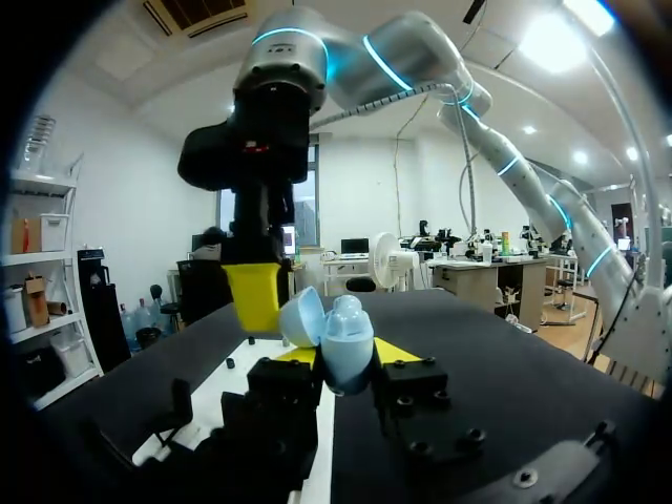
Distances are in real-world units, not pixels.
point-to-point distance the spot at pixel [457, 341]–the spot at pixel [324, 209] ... 8.8 feet
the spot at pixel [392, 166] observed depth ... 9.1 feet
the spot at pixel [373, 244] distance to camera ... 4.2 feet
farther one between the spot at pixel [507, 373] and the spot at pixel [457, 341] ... The spot at pixel [457, 341]
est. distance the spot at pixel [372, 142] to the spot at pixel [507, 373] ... 10.2 feet
